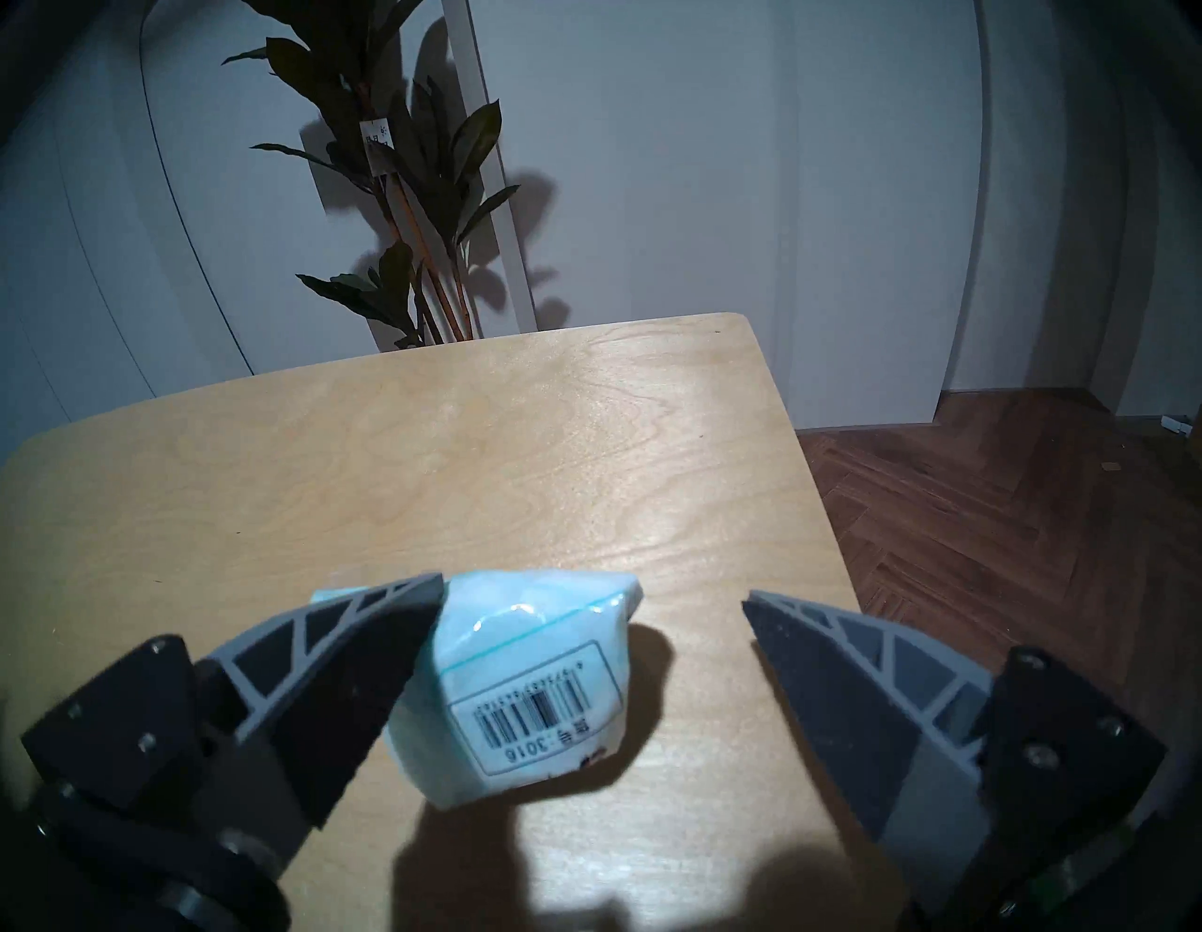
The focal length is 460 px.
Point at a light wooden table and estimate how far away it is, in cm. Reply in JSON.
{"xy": [456, 442], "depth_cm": 25.6}
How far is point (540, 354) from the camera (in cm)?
33.3
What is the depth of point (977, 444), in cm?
125.3
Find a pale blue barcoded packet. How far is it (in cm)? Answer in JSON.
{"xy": [527, 676], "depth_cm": 9.6}
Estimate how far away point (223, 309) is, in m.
1.62
